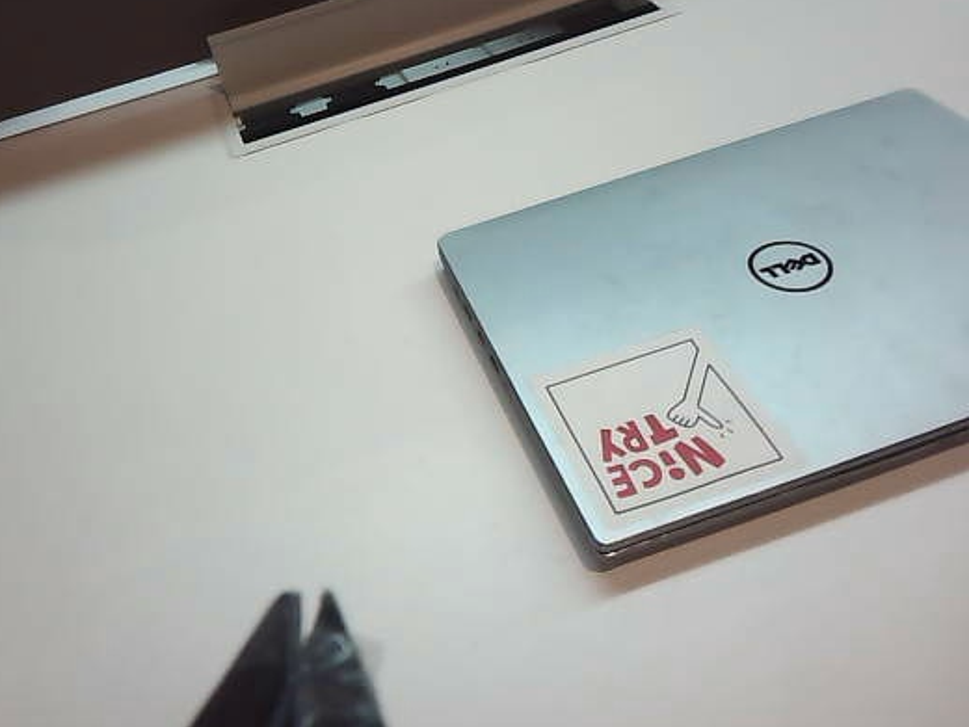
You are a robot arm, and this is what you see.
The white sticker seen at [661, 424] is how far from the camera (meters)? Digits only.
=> 0.385
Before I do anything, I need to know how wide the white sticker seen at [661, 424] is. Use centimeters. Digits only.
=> 8.2
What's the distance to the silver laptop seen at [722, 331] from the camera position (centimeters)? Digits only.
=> 41.9
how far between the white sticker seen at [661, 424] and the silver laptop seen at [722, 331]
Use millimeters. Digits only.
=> 67
